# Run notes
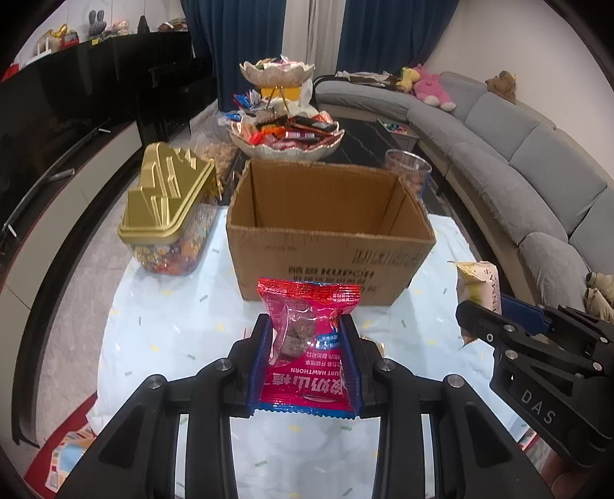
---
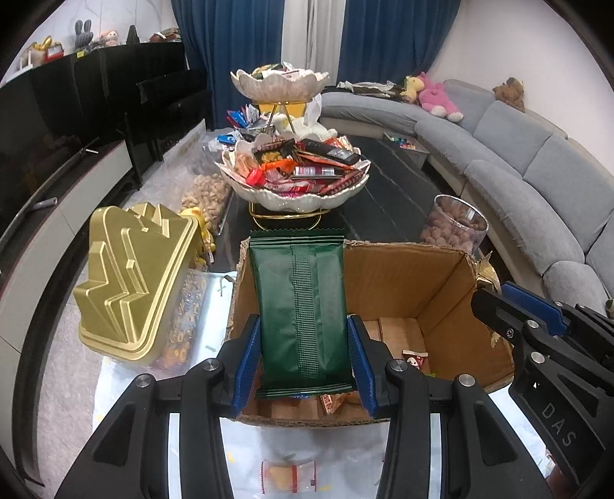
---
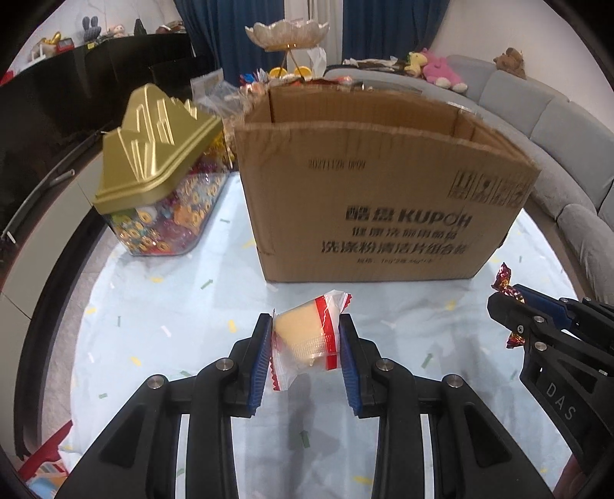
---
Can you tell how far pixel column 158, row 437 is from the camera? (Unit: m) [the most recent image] 0.041
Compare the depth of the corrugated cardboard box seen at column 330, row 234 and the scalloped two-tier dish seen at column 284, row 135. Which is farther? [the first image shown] scalloped two-tier dish
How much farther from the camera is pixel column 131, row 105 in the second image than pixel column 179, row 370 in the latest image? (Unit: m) 0.724
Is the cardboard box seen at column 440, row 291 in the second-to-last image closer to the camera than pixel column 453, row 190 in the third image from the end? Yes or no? Yes.
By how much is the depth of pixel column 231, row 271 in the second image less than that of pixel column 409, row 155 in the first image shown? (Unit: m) 0.060
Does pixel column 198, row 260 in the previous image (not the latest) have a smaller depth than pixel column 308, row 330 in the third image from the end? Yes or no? No.
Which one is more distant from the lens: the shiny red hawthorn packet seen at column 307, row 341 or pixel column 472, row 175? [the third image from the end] pixel column 472, row 175
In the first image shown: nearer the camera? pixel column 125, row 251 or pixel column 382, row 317 pixel column 382, row 317
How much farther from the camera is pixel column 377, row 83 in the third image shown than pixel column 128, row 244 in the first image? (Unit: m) 1.033
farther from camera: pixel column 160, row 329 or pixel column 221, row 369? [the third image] pixel column 160, row 329
